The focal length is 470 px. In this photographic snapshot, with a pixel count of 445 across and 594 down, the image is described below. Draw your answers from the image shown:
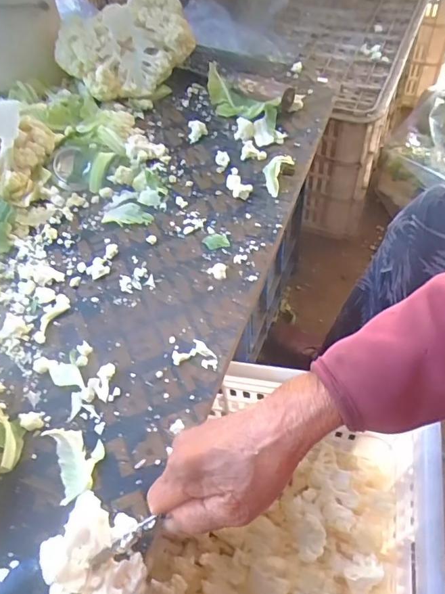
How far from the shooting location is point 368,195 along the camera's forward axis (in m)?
0.89

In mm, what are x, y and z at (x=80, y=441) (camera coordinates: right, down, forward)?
(-115, 117, 378)

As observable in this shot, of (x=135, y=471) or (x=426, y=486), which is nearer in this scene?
(x=135, y=471)

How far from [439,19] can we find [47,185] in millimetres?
905

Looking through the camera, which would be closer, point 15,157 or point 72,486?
point 72,486

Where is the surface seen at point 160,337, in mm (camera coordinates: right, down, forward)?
(-58, 39, 443)

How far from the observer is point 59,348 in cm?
43.6

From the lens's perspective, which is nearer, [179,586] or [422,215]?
[422,215]

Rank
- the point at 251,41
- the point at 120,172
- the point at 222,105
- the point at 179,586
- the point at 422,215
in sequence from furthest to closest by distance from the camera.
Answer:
the point at 251,41 → the point at 222,105 → the point at 120,172 → the point at 179,586 → the point at 422,215

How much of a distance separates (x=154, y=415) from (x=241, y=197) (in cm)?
27.3

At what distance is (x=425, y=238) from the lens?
1.288ft

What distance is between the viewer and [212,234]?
516 millimetres

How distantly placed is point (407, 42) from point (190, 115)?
440 mm

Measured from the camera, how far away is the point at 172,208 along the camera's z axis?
0.54m

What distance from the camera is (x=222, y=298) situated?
0.47 metres

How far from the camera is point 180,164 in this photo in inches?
22.96

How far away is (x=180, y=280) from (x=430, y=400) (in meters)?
0.27

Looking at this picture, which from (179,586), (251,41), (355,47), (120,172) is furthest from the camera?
(355,47)

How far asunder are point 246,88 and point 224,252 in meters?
0.26

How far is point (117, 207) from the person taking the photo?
54.2 centimetres

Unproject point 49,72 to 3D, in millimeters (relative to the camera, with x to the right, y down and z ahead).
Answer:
(-229, -296, 639)

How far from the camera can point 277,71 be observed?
2.279 ft

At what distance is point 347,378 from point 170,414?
0.17 metres
